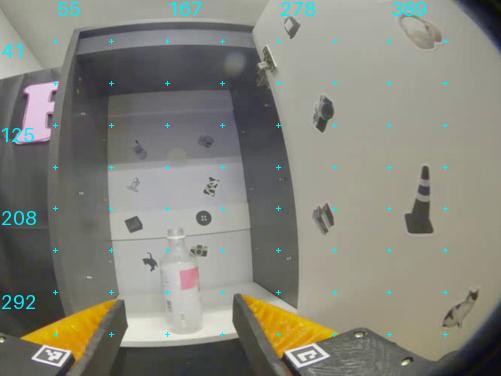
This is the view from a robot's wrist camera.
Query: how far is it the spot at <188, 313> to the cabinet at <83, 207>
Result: Around 28.0 centimeters.
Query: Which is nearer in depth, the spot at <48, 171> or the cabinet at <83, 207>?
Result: The spot at <48, 171> is nearer.
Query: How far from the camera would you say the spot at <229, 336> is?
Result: 33.3 centimeters or so.
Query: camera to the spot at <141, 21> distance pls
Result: Its depth is about 33.7 centimeters.
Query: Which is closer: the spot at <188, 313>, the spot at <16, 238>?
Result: The nearer one is the spot at <188, 313>.
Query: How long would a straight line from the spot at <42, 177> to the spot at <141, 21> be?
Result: They're about 68.9 centimeters apart.
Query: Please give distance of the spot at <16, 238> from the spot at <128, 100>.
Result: My estimate is 68.3 centimeters.
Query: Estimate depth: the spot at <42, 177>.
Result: Maybe 60.1 centimeters.
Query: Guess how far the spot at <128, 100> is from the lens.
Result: It's about 60.6 centimeters away.
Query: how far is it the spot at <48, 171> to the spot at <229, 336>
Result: 41.2 centimeters
